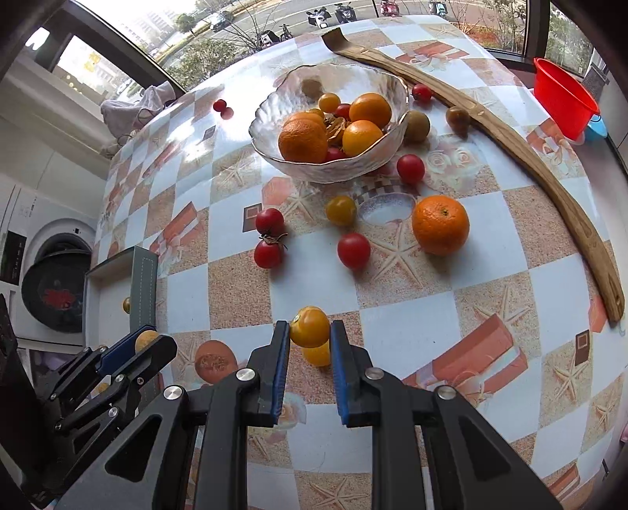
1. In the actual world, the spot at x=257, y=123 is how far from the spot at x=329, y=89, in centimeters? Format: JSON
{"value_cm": 8.5}
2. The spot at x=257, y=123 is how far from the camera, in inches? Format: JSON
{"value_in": 6.9}
